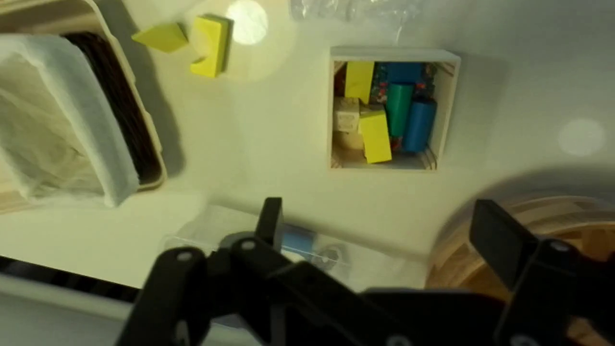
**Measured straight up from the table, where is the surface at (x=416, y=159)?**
3.8 centimetres

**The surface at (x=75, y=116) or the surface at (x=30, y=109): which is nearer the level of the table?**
The surface at (x=30, y=109)

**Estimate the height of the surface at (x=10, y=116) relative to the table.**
5.7 centimetres

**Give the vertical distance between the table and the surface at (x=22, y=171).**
7.9 centimetres

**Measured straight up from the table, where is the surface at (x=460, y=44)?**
0.0 centimetres

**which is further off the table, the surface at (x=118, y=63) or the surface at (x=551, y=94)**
The surface at (x=118, y=63)

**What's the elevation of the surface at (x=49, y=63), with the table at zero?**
11.4 centimetres

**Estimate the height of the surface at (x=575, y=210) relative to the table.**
5.5 centimetres

